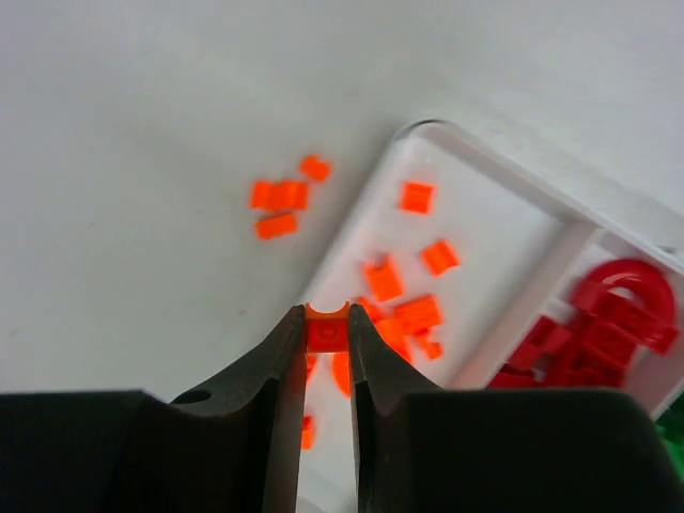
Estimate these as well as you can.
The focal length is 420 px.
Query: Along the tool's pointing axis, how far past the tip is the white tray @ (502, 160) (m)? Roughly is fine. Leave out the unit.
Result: 0.10
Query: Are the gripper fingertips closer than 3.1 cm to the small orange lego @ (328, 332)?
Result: yes
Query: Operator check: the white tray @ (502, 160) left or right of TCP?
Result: right
